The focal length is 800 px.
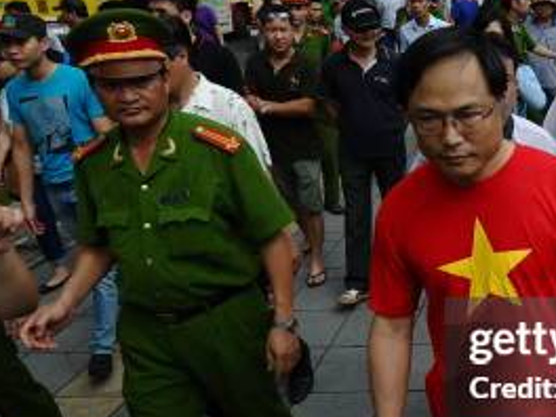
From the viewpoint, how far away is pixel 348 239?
17.8 feet

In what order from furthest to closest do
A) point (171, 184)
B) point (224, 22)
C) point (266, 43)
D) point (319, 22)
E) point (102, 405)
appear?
1. point (224, 22)
2. point (319, 22)
3. point (266, 43)
4. point (102, 405)
5. point (171, 184)

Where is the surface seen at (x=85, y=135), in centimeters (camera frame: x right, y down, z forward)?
(-120, -45, 510)

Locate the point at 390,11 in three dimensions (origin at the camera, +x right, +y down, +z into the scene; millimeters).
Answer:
(2090, -3629, 14727)

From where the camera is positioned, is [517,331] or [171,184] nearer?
[517,331]

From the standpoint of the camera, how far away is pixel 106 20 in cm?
286

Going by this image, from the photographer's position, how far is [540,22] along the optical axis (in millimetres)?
7936

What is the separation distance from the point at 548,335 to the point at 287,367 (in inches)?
42.0

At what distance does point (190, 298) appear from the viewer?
2.85 metres

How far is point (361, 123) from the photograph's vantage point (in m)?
5.24

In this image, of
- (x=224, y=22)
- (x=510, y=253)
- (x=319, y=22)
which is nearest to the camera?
(x=510, y=253)

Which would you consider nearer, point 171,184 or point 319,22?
point 171,184

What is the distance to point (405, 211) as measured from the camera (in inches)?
82.8

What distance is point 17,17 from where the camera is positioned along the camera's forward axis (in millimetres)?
5029

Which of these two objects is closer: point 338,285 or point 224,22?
point 338,285

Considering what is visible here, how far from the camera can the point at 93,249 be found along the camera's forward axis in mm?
3033

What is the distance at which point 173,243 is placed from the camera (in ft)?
9.24

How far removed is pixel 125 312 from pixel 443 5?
52.3 ft

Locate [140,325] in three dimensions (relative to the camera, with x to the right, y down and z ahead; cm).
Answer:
(-50, 43, 293)

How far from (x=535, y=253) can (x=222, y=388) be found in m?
1.42

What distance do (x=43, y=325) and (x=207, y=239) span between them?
616mm

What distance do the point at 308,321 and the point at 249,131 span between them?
1.60 meters

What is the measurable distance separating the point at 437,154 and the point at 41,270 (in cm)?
543
